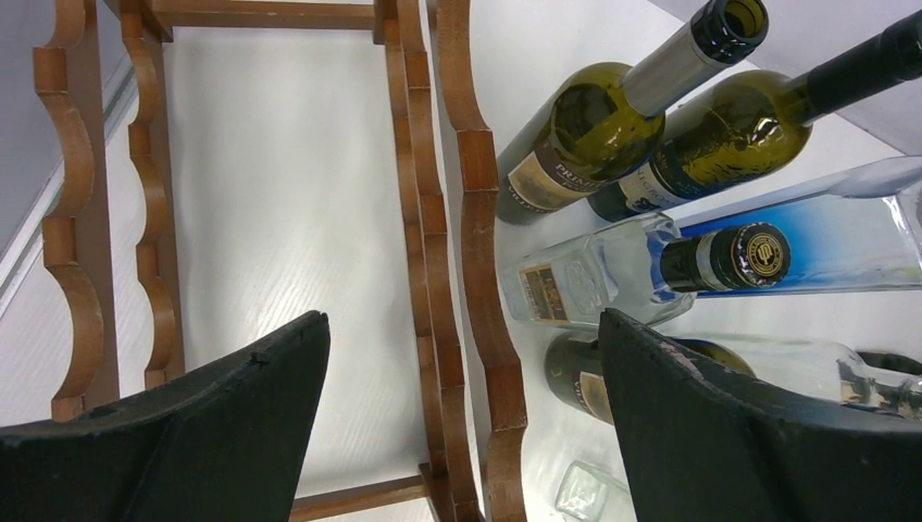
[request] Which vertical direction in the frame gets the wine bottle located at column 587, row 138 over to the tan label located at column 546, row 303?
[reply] Down.
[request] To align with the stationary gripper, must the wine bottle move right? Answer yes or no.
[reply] No.
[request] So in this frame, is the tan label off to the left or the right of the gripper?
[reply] Right.
